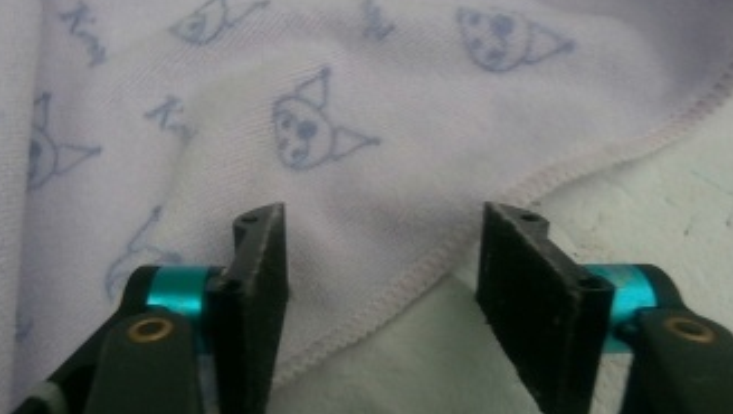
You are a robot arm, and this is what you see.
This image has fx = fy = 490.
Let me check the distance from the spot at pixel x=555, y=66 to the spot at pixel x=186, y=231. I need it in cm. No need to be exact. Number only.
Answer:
9
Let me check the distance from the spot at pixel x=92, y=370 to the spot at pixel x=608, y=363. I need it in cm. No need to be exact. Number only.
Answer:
9
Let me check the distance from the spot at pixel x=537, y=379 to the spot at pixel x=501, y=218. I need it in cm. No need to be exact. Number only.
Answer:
3
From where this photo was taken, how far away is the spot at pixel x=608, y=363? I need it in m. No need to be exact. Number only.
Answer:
0.09
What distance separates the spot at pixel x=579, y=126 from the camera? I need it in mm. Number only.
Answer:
119
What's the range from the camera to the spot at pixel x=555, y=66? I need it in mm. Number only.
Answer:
120
